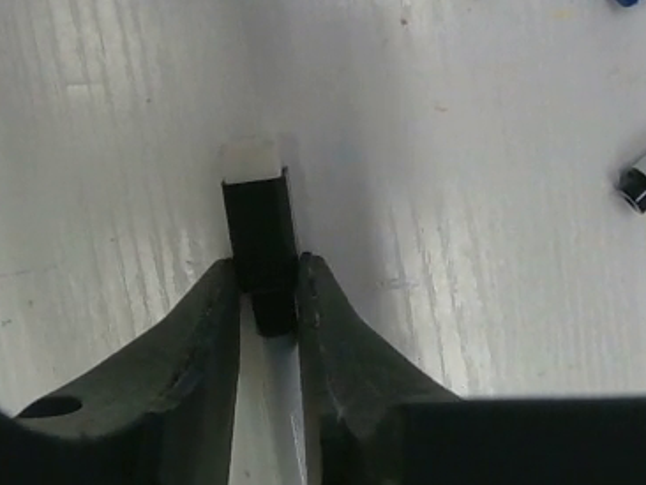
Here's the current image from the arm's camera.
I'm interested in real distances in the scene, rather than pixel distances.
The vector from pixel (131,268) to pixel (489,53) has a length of 88 mm.
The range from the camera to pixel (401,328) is 156 mm.
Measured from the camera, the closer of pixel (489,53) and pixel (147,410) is pixel (147,410).
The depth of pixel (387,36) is 138 mm.
